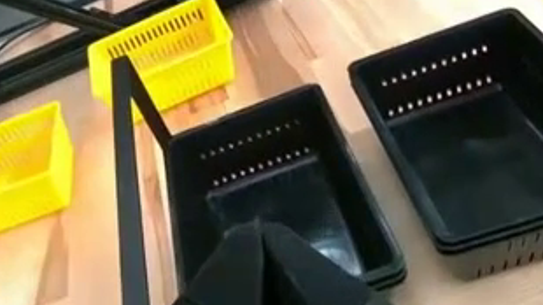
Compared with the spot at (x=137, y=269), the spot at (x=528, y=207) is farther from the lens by 0.131 metres.
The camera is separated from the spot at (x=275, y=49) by 0.633 metres.
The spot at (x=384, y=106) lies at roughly 0.412 metres from the camera.
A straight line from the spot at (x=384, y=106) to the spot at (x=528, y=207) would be 0.113 metres long.
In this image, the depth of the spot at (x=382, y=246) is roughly 0.302 metres.
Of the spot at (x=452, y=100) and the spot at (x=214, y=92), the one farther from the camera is the spot at (x=214, y=92).
